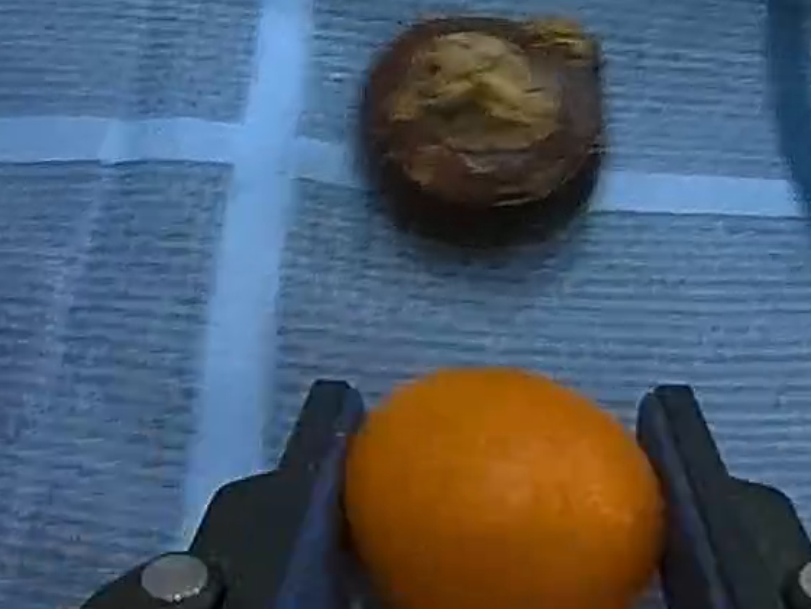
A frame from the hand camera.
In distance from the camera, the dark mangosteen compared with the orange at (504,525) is farther.
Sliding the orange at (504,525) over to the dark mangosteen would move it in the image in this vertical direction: up.
